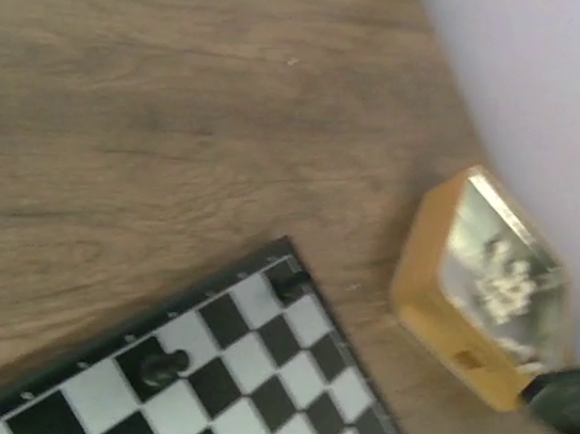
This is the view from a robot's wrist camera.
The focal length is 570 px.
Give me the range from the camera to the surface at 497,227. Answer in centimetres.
62.8 cm

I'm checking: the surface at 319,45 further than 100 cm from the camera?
no

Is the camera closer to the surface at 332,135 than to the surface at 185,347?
no

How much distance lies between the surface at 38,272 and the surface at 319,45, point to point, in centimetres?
38.2 cm

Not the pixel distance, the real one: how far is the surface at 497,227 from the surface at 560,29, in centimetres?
28.0 cm

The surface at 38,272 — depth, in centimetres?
32.6 cm

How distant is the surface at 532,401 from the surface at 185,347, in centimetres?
22.4 cm

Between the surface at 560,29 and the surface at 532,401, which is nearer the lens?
the surface at 532,401

